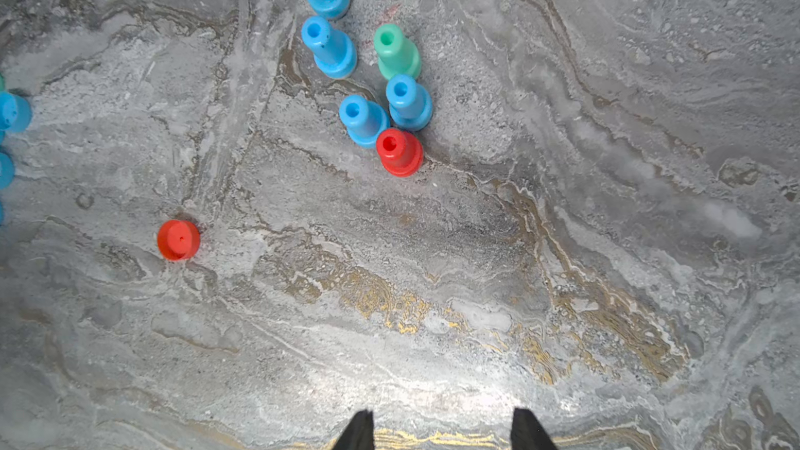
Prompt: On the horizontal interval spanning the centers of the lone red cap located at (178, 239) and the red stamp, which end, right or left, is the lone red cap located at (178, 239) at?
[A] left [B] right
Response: A

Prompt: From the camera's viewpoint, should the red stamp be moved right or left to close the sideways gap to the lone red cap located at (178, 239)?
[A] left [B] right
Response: A

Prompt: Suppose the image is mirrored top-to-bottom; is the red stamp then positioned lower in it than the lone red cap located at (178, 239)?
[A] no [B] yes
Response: B

